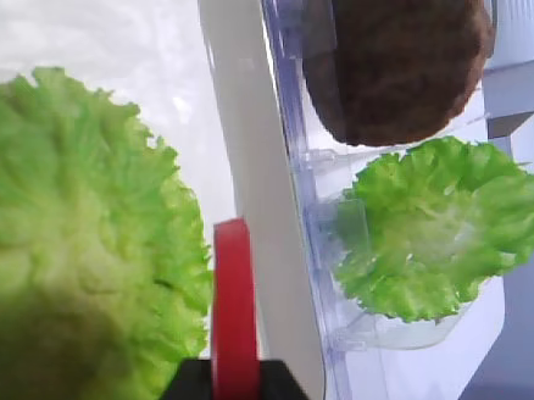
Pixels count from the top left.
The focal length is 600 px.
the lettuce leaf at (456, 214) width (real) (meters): 0.108
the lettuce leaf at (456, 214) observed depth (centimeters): 30.9
